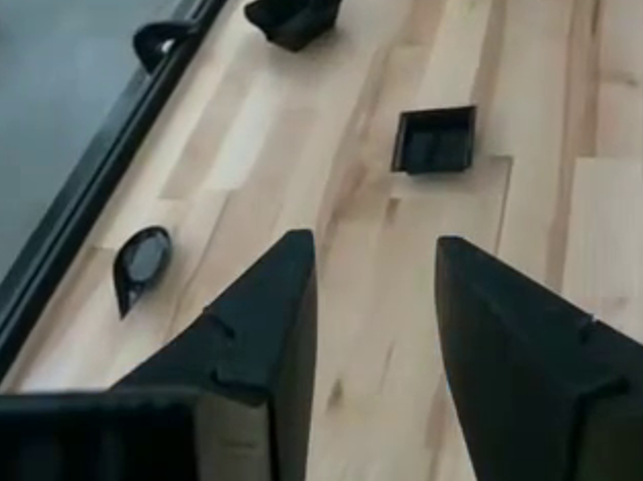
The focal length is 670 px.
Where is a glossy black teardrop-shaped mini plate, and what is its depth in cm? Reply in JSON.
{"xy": [144, 254], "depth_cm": 54.1}
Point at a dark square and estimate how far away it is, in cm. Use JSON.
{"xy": [435, 132], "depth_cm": 52.5}
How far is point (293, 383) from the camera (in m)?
0.08
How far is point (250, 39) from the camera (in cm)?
70.8
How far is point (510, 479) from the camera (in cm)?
7.6
